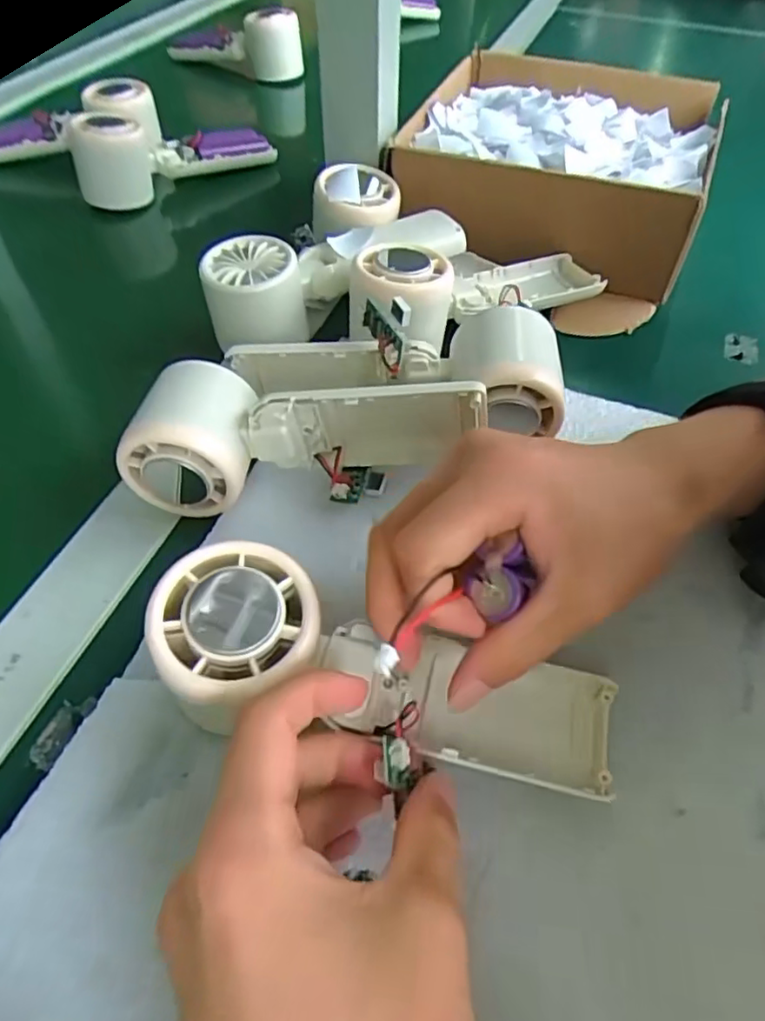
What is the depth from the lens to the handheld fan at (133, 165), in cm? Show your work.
Opposite edges: (67, 139), (276, 162)
Physical size across the view ≈ 17.6 cm
Size in pixels = √((276 − 67)² + (162 − 139)²) = 210 px
Focal length ≈ 620 px
Distance from the camera = focal length × physical size / size in pixels = 620 × 17.6 / 210 = 52.0 cm
